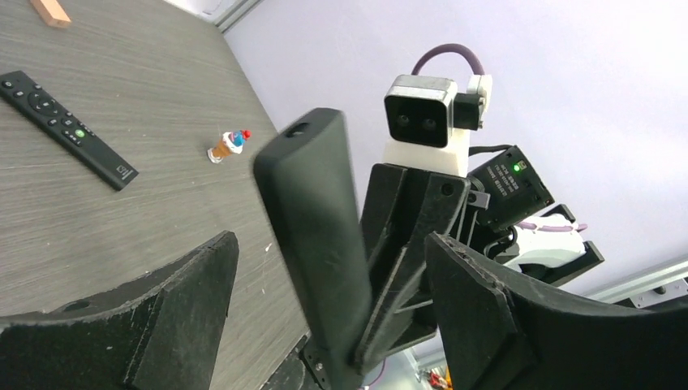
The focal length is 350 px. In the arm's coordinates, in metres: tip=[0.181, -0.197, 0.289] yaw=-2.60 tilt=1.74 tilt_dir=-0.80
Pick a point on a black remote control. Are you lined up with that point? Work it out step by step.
Black remote control: at (22, 93)
Where the gripper would land if lowered vertically: (336, 238)
Gap right in the picture ≈ -0.182 m
Gap up in the picture ≈ 0.237 m
Picture right, in the arm's axes = (cos(yaw), sin(yaw)) = (cos(-2.60), sin(-2.60)) = (-0.857, -0.516)
Picture up, in the arm's axes = (-sin(yaw), cos(yaw)) = (0.516, -0.857)
Move = gap right × picture right + gap up × picture up = -0.182 × (-0.857, -0.516) + 0.237 × (0.516, -0.857) = (0.278, -0.109) m
Goal = tip + move = (0.181, -0.197) + (0.278, -0.109) = (0.459, -0.306) m
Distance to move = √(0.278² + (-0.109)²) = 0.299 m
Lined up (within 0.02 m)? 0.299 ≥ 0.02, so no
